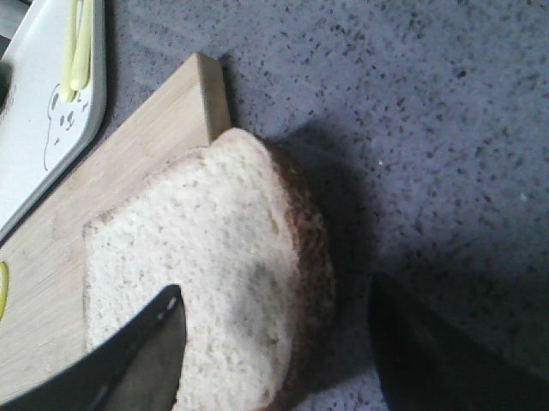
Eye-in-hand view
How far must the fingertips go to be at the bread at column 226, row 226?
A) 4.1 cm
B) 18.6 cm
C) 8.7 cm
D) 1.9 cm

A

